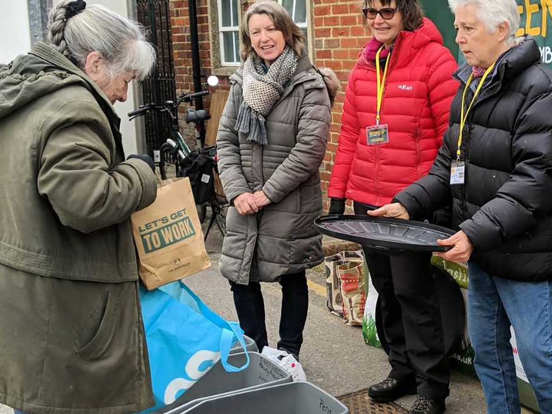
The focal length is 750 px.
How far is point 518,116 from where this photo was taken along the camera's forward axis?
107 inches

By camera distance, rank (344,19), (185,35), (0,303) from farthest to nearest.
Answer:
(185,35)
(344,19)
(0,303)

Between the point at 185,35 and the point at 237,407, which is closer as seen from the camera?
the point at 237,407

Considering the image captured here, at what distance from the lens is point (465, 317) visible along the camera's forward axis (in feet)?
12.9

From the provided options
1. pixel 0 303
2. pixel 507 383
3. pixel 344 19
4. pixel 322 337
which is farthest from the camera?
pixel 344 19

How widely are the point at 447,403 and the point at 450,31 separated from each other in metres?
2.33

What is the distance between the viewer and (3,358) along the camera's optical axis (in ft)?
7.99

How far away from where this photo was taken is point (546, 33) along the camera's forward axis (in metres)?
4.04

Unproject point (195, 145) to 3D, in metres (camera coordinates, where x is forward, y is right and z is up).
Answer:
(9.71, -1.04, 0.80)

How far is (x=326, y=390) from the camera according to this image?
4111mm

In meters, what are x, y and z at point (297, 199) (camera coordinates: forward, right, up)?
(3.89, 0.11, 0.04)

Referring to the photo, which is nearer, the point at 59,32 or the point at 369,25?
the point at 59,32

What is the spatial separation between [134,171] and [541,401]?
70.6 inches

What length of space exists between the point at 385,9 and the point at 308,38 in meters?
3.38

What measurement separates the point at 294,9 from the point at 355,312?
362 cm

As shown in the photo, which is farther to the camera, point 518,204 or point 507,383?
point 507,383

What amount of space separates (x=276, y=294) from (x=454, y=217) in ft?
9.17

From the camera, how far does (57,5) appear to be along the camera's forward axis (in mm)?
2596

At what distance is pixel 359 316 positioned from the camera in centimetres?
487

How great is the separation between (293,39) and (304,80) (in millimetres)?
253

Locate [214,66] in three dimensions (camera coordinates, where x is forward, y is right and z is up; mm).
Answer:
(9070, -749, 1698)

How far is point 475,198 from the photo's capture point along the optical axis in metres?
2.92

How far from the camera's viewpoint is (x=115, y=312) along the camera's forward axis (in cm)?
249
